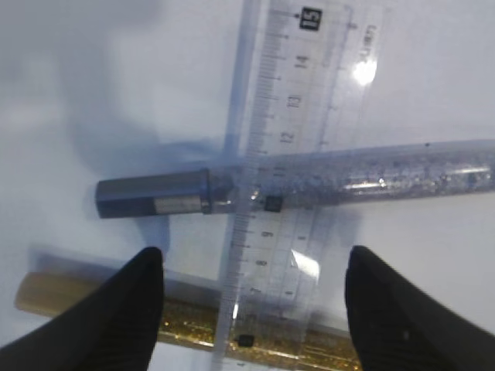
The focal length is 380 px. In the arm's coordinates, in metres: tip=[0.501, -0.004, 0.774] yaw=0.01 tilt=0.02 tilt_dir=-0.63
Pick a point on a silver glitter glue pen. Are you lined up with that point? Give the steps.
Silver glitter glue pen: pixel (309, 186)
Spot straight below the gripper: (254, 261)
Gap right in the image ≈ 0.016 m
Gap up in the image ≈ 0.029 m
Image right, in the arm's axes = (cos(yaw), sin(yaw)) = (cos(0.01), sin(0.01)) = (1.000, 0.010)
Image up, in the arm's axes = (-sin(yaw), cos(yaw)) = (-0.010, 1.000)
Move = gap right · image right + gap up · image up = 0.016 · (1.000, 0.010) + 0.029 · (-0.010, 1.000) = (0.016, 0.029) m
New position = tip + move = (0.501, -0.004) + (0.016, 0.029) = (0.517, 0.025) m
Length of the move = √(0.016² + 0.029²) = 0.033 m
Lined up (within 0.02 m)? 0.033 ≥ 0.02, so no
